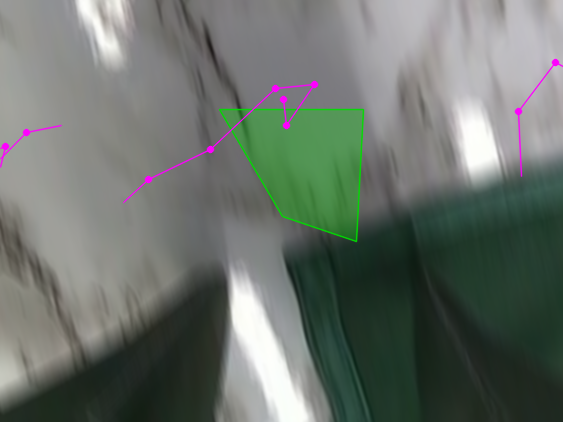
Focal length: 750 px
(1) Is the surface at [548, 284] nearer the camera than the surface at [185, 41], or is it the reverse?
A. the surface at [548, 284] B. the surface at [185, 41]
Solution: B.
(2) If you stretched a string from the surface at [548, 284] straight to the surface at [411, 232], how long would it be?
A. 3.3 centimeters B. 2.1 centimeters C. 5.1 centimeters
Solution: A.
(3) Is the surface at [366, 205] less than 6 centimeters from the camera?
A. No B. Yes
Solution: A.
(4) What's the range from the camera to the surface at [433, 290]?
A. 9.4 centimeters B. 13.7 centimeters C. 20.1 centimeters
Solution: B.
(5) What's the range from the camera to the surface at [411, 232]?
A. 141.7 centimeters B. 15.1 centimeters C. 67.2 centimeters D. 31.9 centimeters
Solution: B.
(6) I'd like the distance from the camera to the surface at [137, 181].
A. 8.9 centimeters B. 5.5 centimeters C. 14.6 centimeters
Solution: C.
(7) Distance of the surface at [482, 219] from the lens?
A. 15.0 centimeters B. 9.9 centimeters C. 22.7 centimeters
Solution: A.
